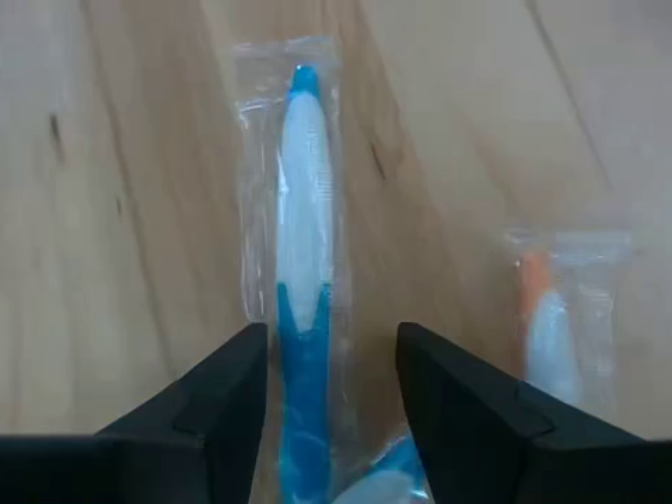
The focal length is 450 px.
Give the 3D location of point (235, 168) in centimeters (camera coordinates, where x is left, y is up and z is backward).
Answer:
(2.7, 2.2, -11.9)

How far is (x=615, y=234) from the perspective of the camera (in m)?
0.117

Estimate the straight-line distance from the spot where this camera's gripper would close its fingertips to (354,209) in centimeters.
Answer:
3.2

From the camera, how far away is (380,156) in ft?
0.394

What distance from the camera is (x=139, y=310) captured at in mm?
112

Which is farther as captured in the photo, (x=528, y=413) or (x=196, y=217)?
(x=196, y=217)

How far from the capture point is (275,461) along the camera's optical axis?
0.347ft

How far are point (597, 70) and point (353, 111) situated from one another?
6.5 centimetres

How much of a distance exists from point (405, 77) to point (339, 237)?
4.7 cm

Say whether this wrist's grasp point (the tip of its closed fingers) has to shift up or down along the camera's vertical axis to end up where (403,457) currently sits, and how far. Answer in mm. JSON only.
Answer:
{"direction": "down", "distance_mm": 27}

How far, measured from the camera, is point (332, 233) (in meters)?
0.115

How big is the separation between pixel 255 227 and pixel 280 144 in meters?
0.023

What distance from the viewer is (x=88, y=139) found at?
0.120 meters

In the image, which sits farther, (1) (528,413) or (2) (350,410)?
(2) (350,410)

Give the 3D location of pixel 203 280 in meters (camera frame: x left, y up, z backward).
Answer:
(0.034, -0.007, -0.113)

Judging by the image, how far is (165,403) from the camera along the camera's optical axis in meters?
0.063

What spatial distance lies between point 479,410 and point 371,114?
0.081 m

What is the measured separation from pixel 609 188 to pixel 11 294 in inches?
6.15

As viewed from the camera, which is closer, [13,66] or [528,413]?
[528,413]

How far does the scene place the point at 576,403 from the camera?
0.351 ft

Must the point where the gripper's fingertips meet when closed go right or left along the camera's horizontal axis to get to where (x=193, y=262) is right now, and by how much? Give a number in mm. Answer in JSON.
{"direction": "left", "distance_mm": 37}

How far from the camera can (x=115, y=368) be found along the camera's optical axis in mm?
109

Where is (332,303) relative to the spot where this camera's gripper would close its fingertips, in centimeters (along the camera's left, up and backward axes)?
(0.2, 0.7, -0.3)

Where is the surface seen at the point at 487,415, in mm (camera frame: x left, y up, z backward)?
(-22, -24, -68)

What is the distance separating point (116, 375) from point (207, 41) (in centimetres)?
9.4
